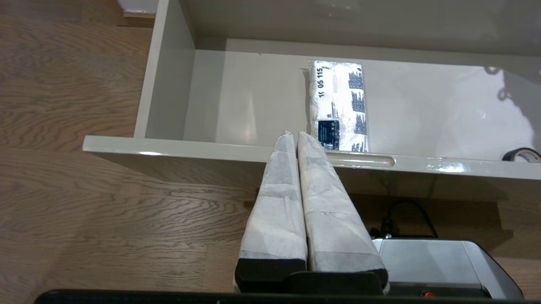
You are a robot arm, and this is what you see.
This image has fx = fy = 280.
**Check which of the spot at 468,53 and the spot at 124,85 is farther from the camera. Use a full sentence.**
Seen from the camera, of the spot at 468,53 and the spot at 124,85 the further one is the spot at 124,85.

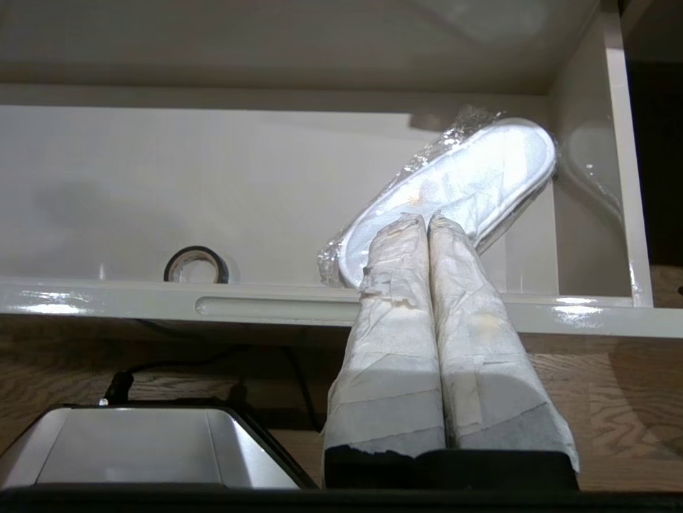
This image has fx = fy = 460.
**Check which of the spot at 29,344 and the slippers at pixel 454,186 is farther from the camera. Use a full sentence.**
Seen from the camera, of the spot at 29,344 and the slippers at pixel 454,186 the further one is the spot at 29,344.

